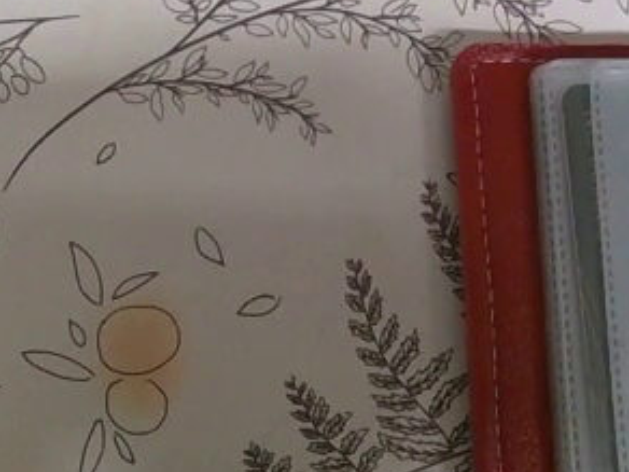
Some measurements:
Query: I'm wondering how far the surface at (x=149, y=315) is from the surface at (x=322, y=156). (in meters)
Result: Roughly 0.04 m
Query: Work out how far the surface at (x=149, y=315) is from the camera's viewpoint. (in meters)
Result: Roughly 0.13 m
Query: Can you tell how far the surface at (x=322, y=156) is from the camera? (in meters)
Result: Roughly 0.14 m
Query: Say whether the surface at (x=106, y=373) is located less than 0.2 m from the camera that shot this. (Y/N)
Result: Y
Query: Can you tell if the surface at (x=399, y=7) is more than 0.07 m away from the camera? (Y/N)
Result: Y
Query: Give me the direct distance from the surface at (x=106, y=373) to the surface at (x=102, y=65). (in meters)
Result: Roughly 0.05 m
Query: Estimate the true distance between the surface at (x=95, y=186) and the surface at (x=427, y=358). (in meters)
Result: Roughly 0.06 m
Query: More than 0.3 m between the camera and the surface at (x=427, y=358)? (Y/N)
Result: N
